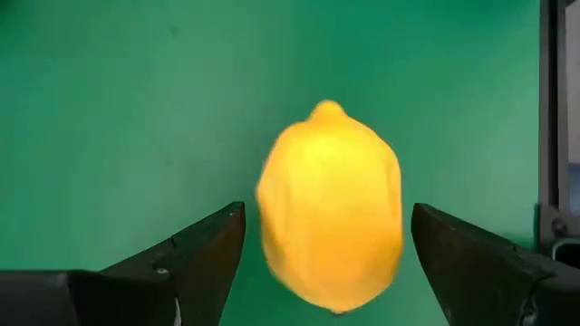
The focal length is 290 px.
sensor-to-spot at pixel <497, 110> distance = 0.170 m
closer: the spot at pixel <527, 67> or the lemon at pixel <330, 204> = the lemon at pixel <330, 204>
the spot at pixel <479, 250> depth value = 0.071 m
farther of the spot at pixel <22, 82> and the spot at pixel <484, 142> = the spot at pixel <484, 142>
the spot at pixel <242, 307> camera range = 0.132 m
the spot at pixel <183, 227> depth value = 0.132 m
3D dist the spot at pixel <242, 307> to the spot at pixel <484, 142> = 0.155 m
